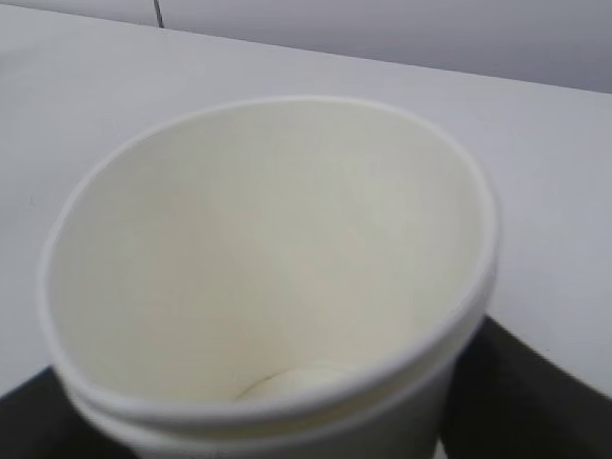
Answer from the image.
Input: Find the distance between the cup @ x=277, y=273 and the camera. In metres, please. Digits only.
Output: 0.134
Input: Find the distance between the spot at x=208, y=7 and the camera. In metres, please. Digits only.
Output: 0.455
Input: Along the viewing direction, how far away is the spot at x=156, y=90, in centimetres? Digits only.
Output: 35.4
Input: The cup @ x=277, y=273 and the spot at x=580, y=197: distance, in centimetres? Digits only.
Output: 14.4
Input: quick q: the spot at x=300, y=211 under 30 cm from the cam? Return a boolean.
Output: true
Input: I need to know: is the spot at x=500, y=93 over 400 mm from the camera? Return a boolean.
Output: false
